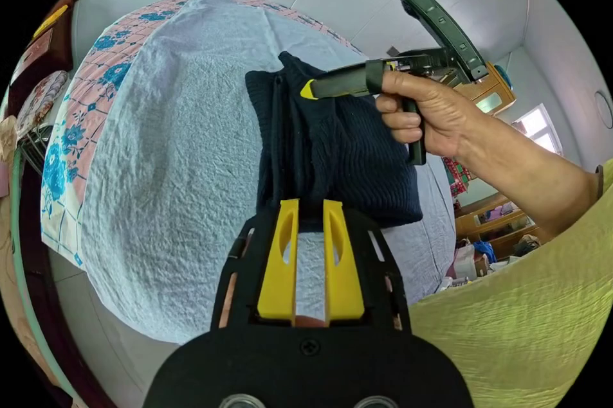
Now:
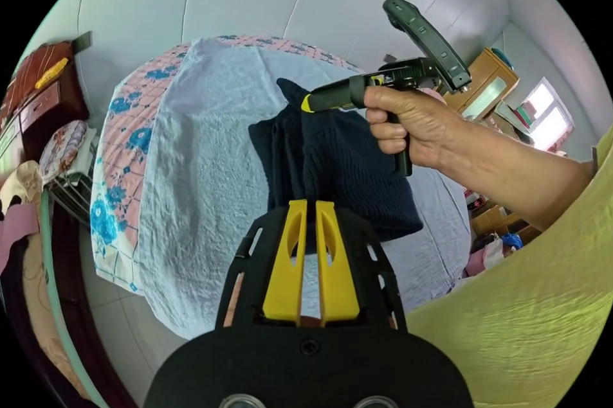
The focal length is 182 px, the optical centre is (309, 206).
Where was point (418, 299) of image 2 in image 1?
[412, 294]
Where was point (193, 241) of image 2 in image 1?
[154, 199]
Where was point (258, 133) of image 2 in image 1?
[258, 81]
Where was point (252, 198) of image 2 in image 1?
[240, 154]
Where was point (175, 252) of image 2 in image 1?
[128, 213]
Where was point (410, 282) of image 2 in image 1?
[406, 274]
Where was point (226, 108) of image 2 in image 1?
[221, 54]
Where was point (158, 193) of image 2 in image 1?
[120, 133]
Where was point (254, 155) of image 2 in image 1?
[248, 106]
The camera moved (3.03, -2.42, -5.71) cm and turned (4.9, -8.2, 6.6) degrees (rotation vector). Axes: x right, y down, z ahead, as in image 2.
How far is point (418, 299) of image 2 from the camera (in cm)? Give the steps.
In image 1: (412, 294)
Lens distortion: too large to triangulate
Depth by eye ≈ 29.4 cm
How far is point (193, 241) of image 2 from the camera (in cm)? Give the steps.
In image 1: (154, 199)
Lens distortion: too large to triangulate
Depth by eye ≈ 20.2 cm
